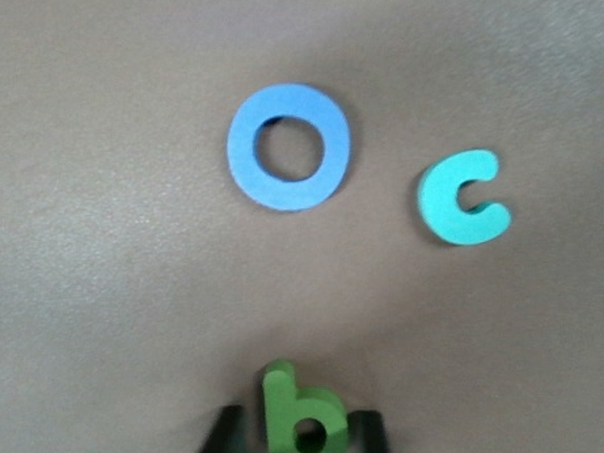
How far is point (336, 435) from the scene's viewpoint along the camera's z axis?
0.146 meters

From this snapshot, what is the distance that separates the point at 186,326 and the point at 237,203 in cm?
4.1

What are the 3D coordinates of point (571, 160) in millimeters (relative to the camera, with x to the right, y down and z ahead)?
(74, -18, 136)

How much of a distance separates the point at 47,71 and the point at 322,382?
0.118 meters

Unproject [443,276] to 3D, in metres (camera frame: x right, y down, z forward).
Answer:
(0.041, 0.015, 0.144)

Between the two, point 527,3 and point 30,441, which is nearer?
point 527,3

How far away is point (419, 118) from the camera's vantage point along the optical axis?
0.455 feet

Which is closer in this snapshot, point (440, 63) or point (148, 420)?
point (440, 63)

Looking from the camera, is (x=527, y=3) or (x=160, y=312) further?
(x=160, y=312)

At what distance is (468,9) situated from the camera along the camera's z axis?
0.439 ft

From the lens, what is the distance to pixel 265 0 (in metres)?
0.138

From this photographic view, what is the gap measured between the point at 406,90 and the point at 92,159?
0.090 m

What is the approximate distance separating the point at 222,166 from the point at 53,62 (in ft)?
0.176

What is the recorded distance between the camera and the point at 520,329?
0.144m

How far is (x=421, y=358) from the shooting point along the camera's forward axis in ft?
0.484

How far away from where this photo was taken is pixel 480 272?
0.143m

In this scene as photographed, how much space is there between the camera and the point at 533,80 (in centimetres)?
13.5

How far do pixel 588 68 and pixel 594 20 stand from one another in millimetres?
12

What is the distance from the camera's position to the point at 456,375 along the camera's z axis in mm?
147

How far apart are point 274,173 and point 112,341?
0.235 feet

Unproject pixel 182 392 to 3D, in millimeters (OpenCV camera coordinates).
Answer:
(-37, 51, 156)
